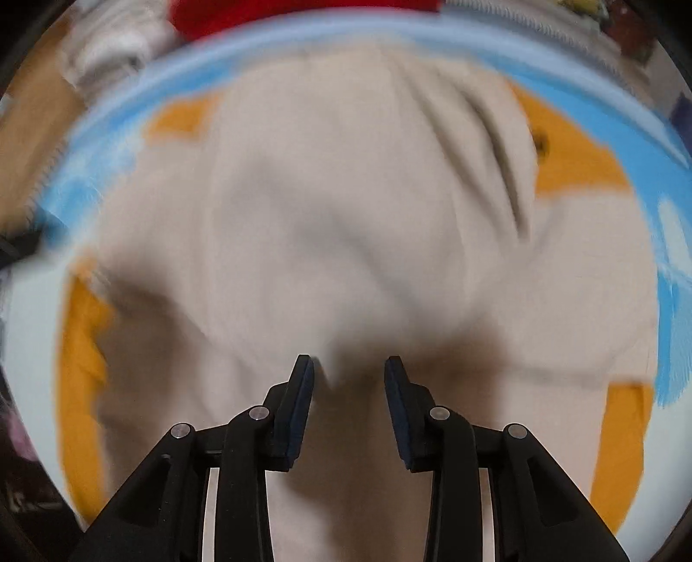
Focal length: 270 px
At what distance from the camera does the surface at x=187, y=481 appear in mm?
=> Measured from the camera, the surface at x=187, y=481 is 46 mm away.
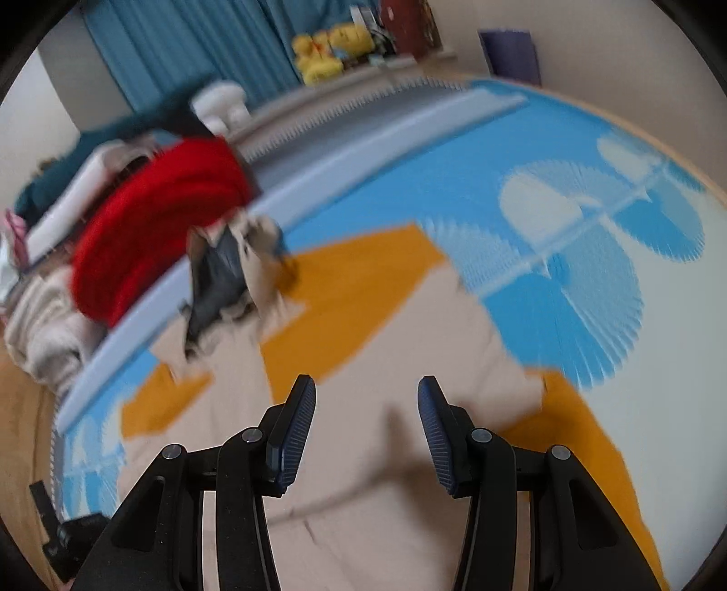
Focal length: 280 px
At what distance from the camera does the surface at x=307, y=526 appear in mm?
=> Measured from the camera, the surface at x=307, y=526 is 192 mm away.
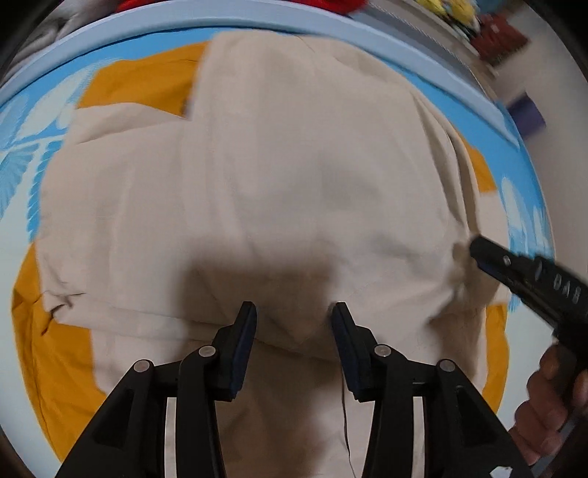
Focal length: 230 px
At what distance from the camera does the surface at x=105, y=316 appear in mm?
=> Measured from the camera, the surface at x=105, y=316 is 113 mm away.
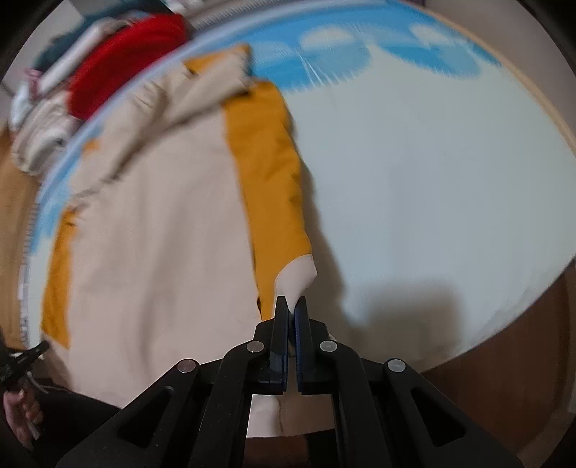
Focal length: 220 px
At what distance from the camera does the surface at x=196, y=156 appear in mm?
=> Measured from the camera, the surface at x=196, y=156 is 261 mm away.
